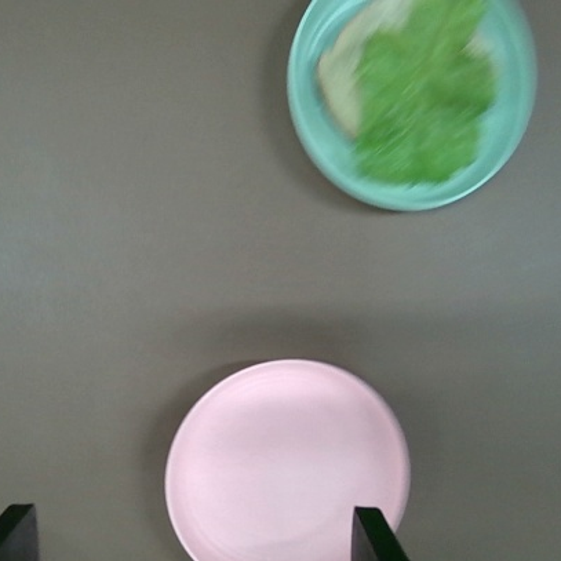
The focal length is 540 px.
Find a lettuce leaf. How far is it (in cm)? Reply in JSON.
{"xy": [426, 86], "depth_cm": 41.3}
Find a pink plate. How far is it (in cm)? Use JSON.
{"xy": [292, 444], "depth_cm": 44.9}
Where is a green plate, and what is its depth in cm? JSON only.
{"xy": [506, 33], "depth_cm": 42.7}
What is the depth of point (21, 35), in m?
0.409
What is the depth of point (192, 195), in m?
0.431
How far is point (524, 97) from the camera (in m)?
0.431
